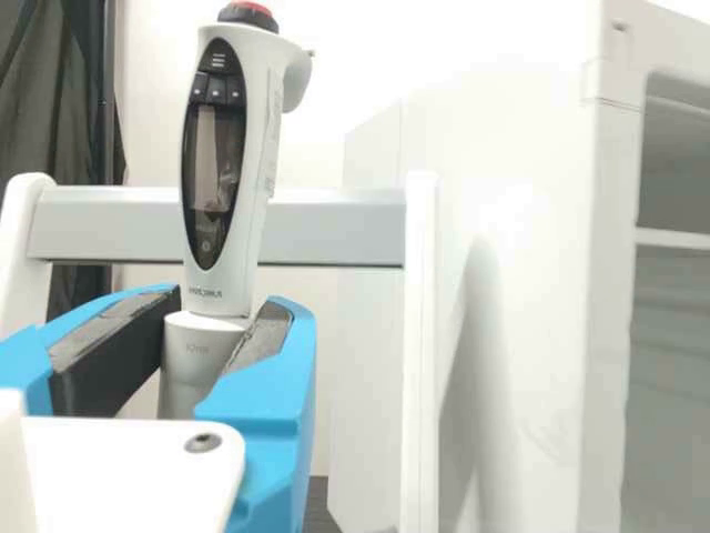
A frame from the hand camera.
**Guess how far point x=164, y=56 is from the lens. Answer in a sentence.**
It's about 45.9 in away.

**Compared to the pipette at x=227, y=167, how much farther from the lens is point x=642, y=28? Tell me briefly.**
Looks like 5.6 in.

**The white stand at x=334, y=228 is how far from the camera? Tell me briefly.**
12.0 in or so.

**In this picture, how far from the camera is point x=246, y=309? Tell me briefly.**
5.0 in or so.

**The white stand at x=334, y=228 and the pipette at x=227, y=167: distance? Answer in a sentence.**
The distance is about 7.5 in.

**In terms of depth, which comes first from the camera: point x=178, y=91 or point x=153, y=215? Tell me briefly.**
point x=153, y=215

**how about point x=78, y=294, is it farther than 20 in from the camera
Write 1 for yes and 0 for no.**
1

**what is distance of point x=123, y=284 to the camera
Tell me briefly.**
Looks like 45.3 in.

